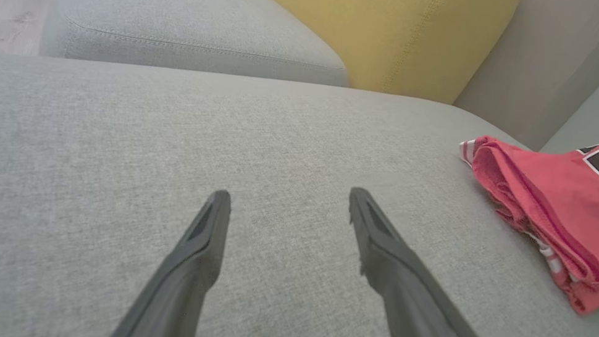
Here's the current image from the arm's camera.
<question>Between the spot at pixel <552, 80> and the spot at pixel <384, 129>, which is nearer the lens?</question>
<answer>The spot at pixel <384, 129>.</answer>
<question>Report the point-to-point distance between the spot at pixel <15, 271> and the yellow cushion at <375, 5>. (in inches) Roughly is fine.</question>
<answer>30 inches.</answer>
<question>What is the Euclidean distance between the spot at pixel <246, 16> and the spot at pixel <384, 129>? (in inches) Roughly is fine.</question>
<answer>16 inches.</answer>
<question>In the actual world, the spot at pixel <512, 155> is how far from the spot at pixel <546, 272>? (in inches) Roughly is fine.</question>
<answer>4 inches.</answer>
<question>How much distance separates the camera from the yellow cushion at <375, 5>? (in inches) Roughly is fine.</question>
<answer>27 inches.</answer>
